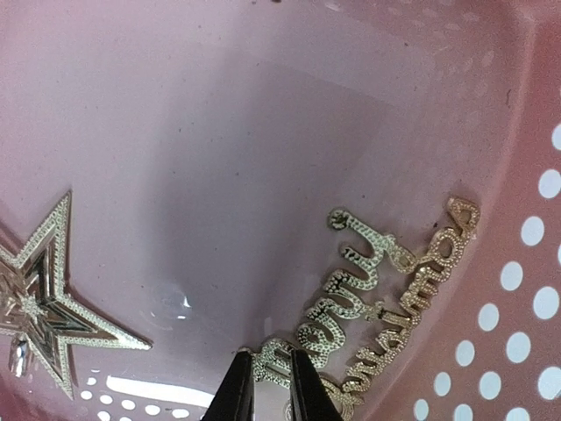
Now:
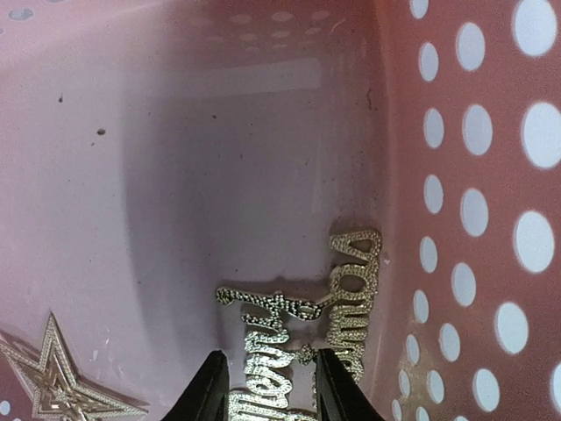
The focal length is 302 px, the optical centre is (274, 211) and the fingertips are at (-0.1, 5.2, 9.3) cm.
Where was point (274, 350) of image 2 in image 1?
[353, 297]
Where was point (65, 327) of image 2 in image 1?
[82, 214]
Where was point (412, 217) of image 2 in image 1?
[517, 200]
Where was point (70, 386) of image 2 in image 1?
[52, 295]
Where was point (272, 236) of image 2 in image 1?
[407, 175]
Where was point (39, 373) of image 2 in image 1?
[11, 269]
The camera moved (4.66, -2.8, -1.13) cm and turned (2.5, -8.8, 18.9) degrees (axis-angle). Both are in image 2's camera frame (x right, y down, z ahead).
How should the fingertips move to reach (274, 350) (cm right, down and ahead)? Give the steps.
Same point in image 1: (353, 297)
Lens distortion: small
With the camera's turn undone = (353, 297) rotated by (-2.5, 8.8, -18.9) degrees = (434, 276)
Disparity in x = 434 - 274 = 160 px
Pixels from centre = 434 - 274 = 160 px
Depth = (focal length · move right - pixels from centre · move ahead) / disparity = (302 · 4.66 - 160 · (-1.13)) / 160 = (1407.32 - (-180.8)) / 160 = 1588.12 / 160 = 9.9 cm
Right of the camera ≈ 0.0 cm
Down from the camera ≈ 4.9 cm
From the fingertips = (right, down, depth) - fingertips = (0.0, 4.9, 9.9) - (-0.1, 5.2, 9.3) = (0.1, -0.3, 0.6) cm
Between the fingers? maybe
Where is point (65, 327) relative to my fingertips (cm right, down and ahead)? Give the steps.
Same point in image 1: (82, 214)
Lens distortion: too large to triangulate
Depth by eye ≈ 10.0 cm
Right of the camera ≈ -8.8 cm
Down from the camera ≈ 4.9 cm
From the fingertips = (right, down, depth) - fingertips = (-8.8, 4.9, 10.0) - (-0.1, 5.2, 9.3) = (-8.7, -0.3, 0.7) cm
Between the fingers? no
